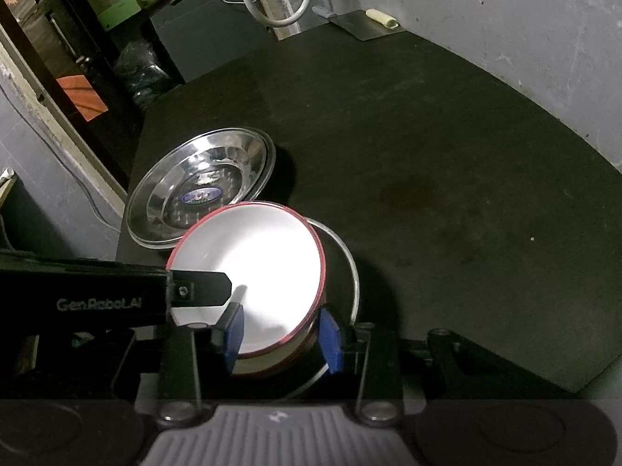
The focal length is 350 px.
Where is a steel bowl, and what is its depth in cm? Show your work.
Pixel: (222, 167)
Edges: (127, 226), (271, 140)
Size in the image = √((271 - 127)² + (226 - 140)²) = 168 px
Actual size ≈ 16.3 cm
Depth = focal length × actual size / size in the image = 350 × 16.3 / 168 = 34.0 cm
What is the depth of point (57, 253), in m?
1.104
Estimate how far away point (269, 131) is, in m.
0.389
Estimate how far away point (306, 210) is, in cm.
28.6
